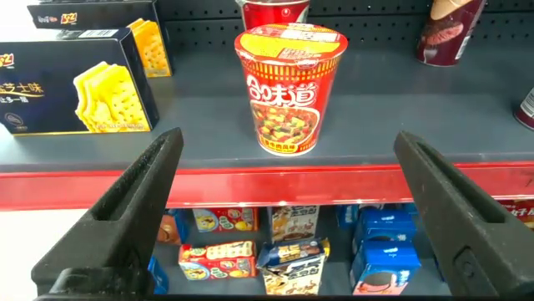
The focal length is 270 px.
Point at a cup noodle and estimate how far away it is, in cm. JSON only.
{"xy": [288, 88], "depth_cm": 20.4}
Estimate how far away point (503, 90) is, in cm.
34.6
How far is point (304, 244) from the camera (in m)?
0.451
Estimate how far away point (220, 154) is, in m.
0.256
